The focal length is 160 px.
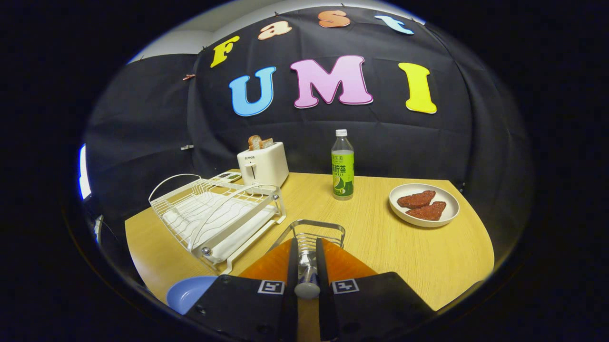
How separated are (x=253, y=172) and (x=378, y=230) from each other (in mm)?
383

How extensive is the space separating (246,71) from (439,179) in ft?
3.847

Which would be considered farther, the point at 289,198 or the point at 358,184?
the point at 358,184

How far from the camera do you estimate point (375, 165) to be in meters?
0.622

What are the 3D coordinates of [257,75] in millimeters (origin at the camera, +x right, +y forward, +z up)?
(-262, 596, 597)

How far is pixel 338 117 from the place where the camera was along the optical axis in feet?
1.935

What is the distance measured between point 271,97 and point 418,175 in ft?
2.607

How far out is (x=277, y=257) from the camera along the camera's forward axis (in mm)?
101

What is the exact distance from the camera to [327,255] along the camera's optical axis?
0.106 metres

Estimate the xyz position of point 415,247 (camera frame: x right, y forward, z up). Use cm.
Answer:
(19.8, 20.9, -14.9)

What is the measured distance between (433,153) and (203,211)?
0.917m

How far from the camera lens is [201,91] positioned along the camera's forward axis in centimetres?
71.6

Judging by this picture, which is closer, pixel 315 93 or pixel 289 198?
pixel 289 198

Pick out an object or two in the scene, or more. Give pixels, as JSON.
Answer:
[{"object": "metal spoon", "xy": [306, 280]}, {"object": "white dish rack", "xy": [217, 213]}, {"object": "blue plate", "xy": [190, 291]}, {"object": "wire basket", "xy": [314, 233]}]

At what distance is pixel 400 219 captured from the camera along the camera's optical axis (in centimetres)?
29.8

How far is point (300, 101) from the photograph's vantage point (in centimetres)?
60.3

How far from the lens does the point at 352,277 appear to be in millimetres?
72

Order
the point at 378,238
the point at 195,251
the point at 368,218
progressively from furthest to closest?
the point at 368,218, the point at 378,238, the point at 195,251
